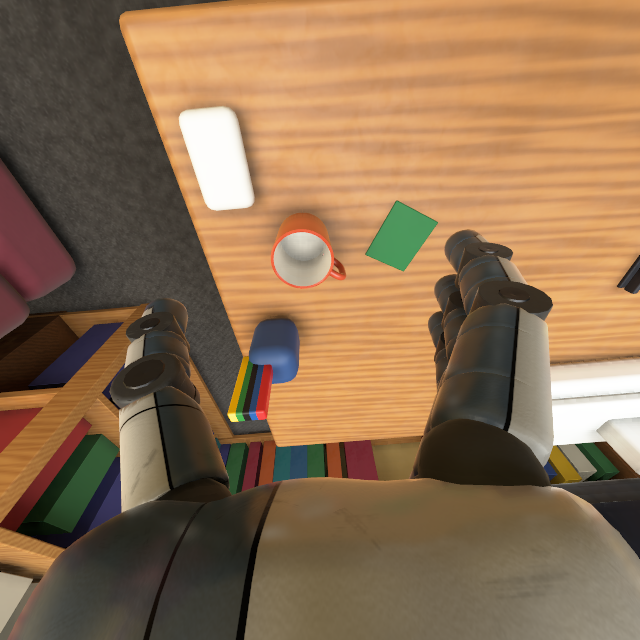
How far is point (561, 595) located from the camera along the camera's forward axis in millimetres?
23

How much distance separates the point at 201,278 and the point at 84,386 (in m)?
0.636

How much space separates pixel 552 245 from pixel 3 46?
5.275 feet

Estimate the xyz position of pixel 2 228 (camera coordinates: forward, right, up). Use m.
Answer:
(0.889, -1.125, 0.324)

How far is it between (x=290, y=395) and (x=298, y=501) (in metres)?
0.696

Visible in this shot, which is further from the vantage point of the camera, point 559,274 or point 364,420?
point 364,420

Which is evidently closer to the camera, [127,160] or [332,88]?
[332,88]

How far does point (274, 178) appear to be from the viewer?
377mm

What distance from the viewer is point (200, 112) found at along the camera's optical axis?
308mm

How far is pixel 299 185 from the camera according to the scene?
0.384 m

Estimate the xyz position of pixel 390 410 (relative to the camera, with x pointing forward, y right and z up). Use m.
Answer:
(0.764, 0.215, -0.276)

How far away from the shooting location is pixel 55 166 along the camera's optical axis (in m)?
0.969

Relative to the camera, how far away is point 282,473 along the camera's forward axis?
1.945m

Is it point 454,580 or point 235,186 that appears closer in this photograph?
point 454,580

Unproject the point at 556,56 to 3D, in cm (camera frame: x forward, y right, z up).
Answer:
(31.0, 29.2, 32.5)

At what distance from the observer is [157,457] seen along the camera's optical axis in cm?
6.2

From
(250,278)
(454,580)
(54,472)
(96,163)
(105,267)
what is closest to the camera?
(454,580)

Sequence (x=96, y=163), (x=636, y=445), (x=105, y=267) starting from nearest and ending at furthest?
(x=636, y=445), (x=96, y=163), (x=105, y=267)

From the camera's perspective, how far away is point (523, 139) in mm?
360

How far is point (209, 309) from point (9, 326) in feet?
2.314

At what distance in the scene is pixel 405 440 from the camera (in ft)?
7.418

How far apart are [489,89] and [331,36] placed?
21.2cm

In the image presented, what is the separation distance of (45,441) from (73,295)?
0.879 meters
